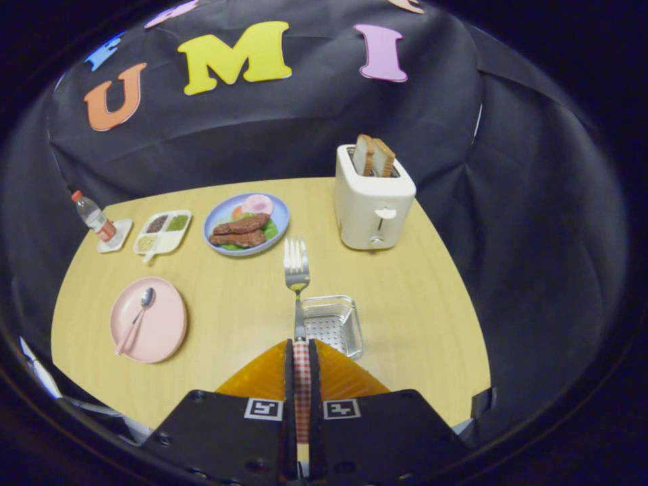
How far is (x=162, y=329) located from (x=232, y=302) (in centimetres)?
16.0

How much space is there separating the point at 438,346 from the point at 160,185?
1.031 meters

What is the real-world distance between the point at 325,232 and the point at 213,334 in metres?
0.329

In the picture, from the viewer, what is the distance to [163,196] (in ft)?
1.954

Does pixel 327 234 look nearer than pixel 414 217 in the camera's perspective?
Yes

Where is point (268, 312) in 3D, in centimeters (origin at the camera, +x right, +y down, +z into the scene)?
(-9.2, 13.5, 34.0)

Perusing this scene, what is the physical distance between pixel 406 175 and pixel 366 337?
32.8 cm

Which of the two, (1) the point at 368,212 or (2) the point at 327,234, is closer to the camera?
(1) the point at 368,212

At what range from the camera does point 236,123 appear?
1.811 ft

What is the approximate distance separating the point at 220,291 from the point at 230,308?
0.154ft

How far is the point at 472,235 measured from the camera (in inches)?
28.91

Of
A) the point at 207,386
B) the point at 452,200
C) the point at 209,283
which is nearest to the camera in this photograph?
the point at 207,386

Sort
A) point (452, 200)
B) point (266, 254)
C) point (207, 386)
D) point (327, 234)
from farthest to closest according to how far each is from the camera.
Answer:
point (452, 200) → point (327, 234) → point (266, 254) → point (207, 386)

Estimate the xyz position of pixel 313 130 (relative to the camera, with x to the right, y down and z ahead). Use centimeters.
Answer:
(-2.5, -42.4, 62.4)

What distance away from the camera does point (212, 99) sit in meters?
0.459

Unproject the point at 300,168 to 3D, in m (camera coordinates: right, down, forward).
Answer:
(-0.079, -0.308, 0.737)

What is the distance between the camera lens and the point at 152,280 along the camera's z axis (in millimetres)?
341

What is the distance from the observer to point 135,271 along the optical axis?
1.237 ft

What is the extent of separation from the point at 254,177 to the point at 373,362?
2.433 ft

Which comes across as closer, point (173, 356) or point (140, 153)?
point (173, 356)

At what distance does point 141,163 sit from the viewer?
1.802 ft

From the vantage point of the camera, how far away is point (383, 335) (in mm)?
311

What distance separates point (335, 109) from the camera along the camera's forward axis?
1.862ft
